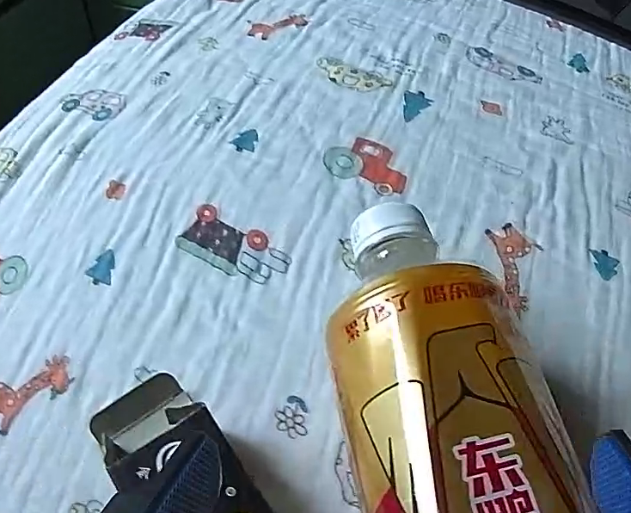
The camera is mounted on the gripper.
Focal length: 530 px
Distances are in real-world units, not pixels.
Q: Calculate the distance from the spot at pixel 358,166 to the spot at pixel 474,98.
A: 0.099 m
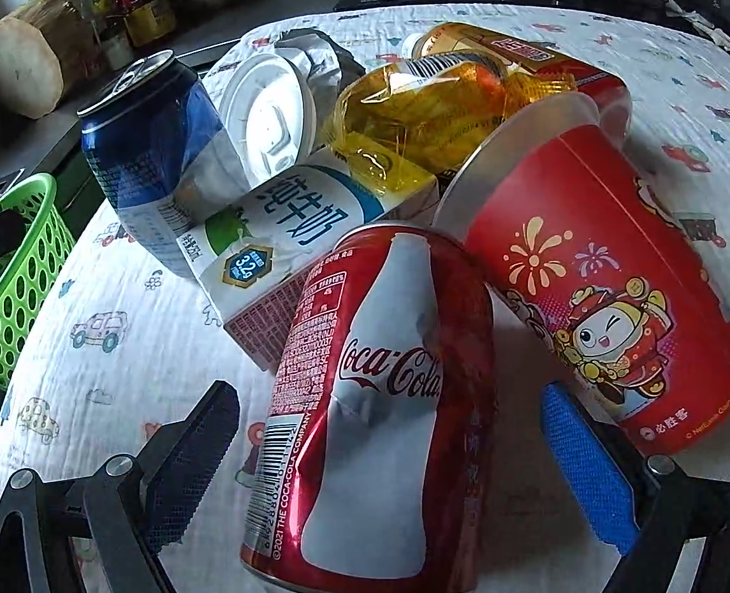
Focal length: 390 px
Q: Calculate the distance from the spot at pixel 342,584 to the spot at pixel 439,462.
A: 0.036 m
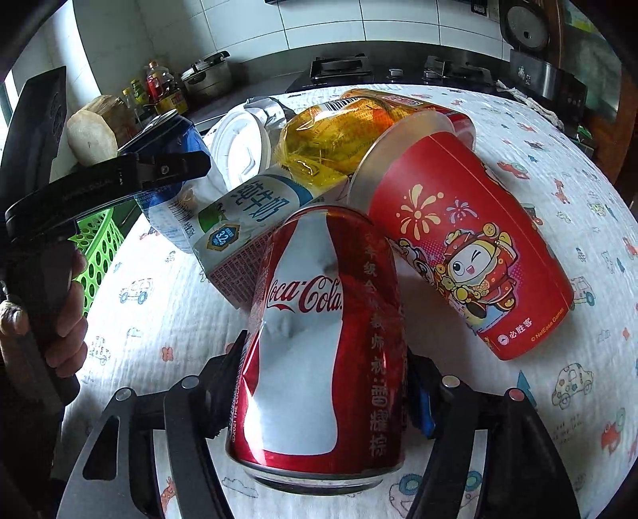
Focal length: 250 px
Q: Calculate the distance from the spot at pixel 459,378 to the spot at pixel 393,210.
A: 0.096 m
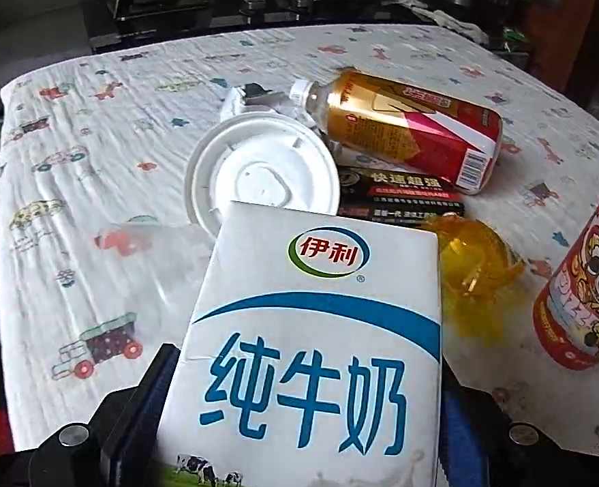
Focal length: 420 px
Q: Calculate the distance from the spot at pixel 177,373 to the spot at pixel 319,63.
A: 0.502 m
